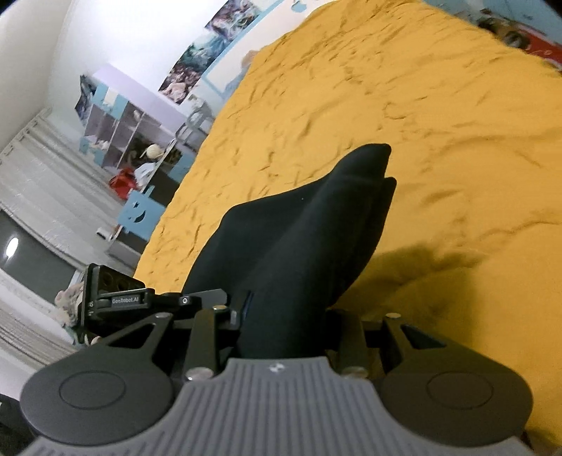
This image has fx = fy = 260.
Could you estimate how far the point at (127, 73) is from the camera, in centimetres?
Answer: The depth is 199.7 centimetres.
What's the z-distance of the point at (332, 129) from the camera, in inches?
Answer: The camera is 21.7 inches from the point at (332, 129).
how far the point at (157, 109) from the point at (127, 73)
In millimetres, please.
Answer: 575 millimetres
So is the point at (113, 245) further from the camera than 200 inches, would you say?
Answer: no
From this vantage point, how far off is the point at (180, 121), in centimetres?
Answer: Roughly 239.5 centimetres from the viewpoint.
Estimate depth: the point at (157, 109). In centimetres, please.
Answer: Around 221.7 centimetres.
